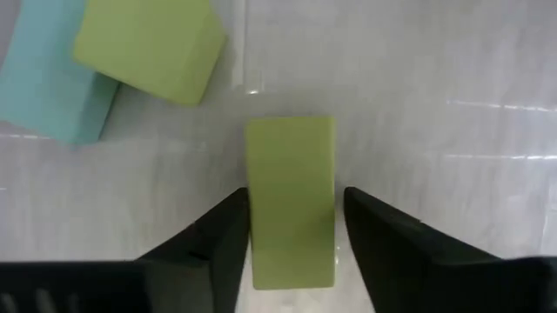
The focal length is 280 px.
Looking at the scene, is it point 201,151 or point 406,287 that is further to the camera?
point 201,151

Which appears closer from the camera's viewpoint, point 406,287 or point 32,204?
point 406,287

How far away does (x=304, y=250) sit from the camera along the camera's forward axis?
0.314 ft

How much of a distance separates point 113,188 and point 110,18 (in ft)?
0.212

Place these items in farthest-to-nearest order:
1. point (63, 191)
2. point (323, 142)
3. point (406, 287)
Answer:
point (63, 191)
point (323, 142)
point (406, 287)

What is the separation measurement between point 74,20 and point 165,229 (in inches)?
3.18

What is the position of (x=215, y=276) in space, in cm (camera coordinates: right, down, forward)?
(-1.3, 2.7, 6.1)

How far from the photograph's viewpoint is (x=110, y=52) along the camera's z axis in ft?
0.263

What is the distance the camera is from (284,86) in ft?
0.356

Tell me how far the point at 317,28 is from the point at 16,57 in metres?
0.103

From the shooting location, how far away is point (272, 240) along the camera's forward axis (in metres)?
0.095

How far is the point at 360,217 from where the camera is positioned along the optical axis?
91mm

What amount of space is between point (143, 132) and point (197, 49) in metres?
0.043

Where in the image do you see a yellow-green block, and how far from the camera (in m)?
(290, 174), 0.093 m

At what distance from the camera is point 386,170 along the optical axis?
0.367 feet

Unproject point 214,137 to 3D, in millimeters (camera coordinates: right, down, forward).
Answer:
(-24, -6, 110)

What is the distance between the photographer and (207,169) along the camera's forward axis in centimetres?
11.2

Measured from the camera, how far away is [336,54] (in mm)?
107
